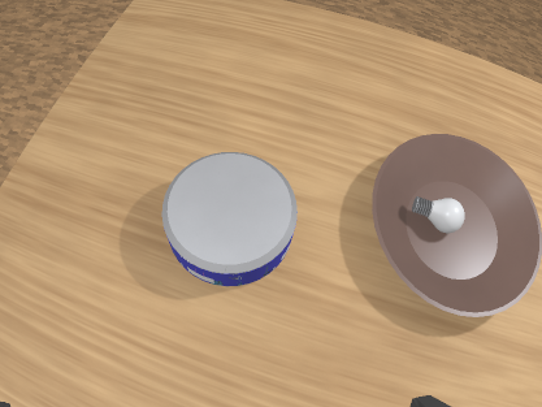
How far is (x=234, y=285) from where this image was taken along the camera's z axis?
27.0 centimetres

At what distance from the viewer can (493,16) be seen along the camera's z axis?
1.81 metres

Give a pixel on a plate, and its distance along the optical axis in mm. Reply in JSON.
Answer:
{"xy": [486, 237], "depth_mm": 300}

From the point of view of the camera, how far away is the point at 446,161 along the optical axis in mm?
319

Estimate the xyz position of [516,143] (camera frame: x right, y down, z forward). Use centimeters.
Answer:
(22.7, -5.3, 35.0)

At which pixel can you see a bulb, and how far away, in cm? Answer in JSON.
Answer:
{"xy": [441, 213], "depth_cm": 28.4}

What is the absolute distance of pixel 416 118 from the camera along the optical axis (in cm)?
35.2

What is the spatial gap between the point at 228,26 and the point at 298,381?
31.9cm

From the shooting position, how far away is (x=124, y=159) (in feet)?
1.03

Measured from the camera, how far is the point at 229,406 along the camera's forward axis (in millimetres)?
240

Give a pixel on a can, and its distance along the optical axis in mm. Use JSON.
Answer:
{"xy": [229, 217], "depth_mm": 260}

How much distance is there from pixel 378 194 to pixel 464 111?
147 millimetres

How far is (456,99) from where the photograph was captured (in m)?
0.37

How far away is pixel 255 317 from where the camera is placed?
0.27 metres

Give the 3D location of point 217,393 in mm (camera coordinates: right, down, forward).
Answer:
(-29, 116, 243)
